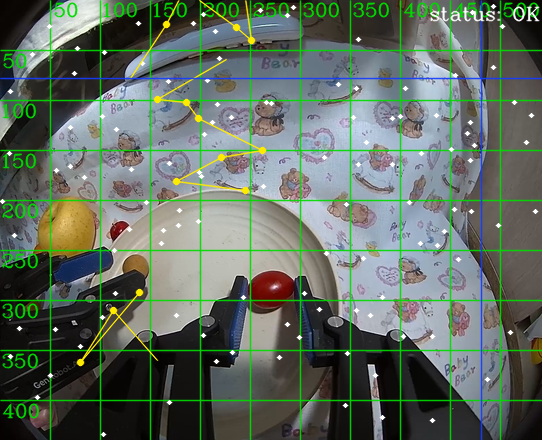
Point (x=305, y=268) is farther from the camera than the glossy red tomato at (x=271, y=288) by 2.3 cm.
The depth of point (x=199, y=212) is 18.0 cm.
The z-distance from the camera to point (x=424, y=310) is 12.5 cm.
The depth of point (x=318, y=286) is 12.9 cm.
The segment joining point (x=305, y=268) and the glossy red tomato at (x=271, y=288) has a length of 3.4 cm.
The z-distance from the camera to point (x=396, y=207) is 17.4 cm.
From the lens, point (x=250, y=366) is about 10.8 cm away.
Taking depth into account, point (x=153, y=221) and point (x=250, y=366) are 14.9 cm apart.
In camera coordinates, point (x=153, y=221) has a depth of 17.2 cm.
